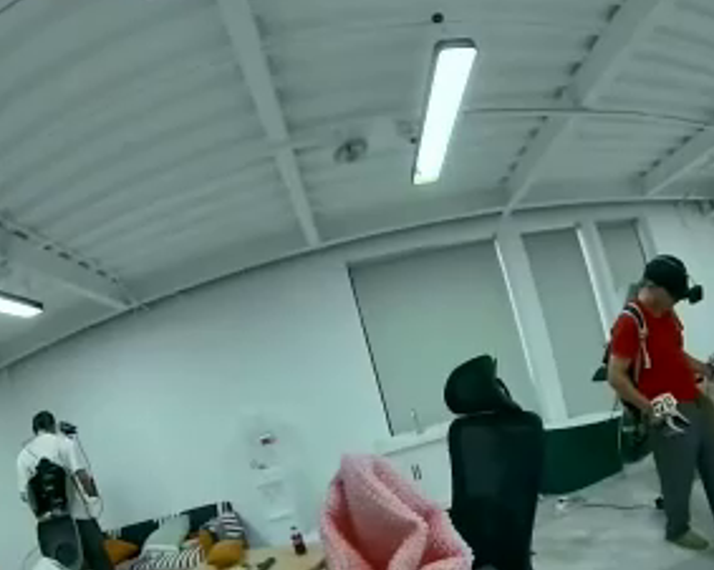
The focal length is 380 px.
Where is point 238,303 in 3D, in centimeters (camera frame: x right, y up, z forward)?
(-114.3, -14.7, 374.9)

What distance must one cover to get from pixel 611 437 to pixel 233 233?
3.90m

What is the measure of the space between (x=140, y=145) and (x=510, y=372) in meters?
3.59

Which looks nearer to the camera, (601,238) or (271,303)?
(271,303)

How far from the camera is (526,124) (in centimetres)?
301.9

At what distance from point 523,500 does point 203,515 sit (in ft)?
10.74

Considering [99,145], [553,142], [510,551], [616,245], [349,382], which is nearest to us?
[510,551]

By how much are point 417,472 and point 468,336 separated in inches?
59.98

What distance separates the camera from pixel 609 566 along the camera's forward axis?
53.31 inches

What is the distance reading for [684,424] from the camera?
4.421 feet

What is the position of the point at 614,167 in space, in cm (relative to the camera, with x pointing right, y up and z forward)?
(271.7, 148.3, 384.7)

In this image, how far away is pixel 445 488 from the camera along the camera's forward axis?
2.76 meters

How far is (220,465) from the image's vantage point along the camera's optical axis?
3206 mm

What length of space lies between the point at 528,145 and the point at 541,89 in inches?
27.83

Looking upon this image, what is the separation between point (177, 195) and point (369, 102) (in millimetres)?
1450

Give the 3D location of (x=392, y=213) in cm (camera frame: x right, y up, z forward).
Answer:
(33.3, 70.4, 387.5)

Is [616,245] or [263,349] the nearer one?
[263,349]

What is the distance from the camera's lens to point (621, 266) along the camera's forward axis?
13.704 ft

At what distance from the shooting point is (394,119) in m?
2.56

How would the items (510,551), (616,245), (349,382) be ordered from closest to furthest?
(510,551) < (349,382) < (616,245)

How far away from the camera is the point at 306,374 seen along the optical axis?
3513 millimetres

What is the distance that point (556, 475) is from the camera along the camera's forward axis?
2691 millimetres
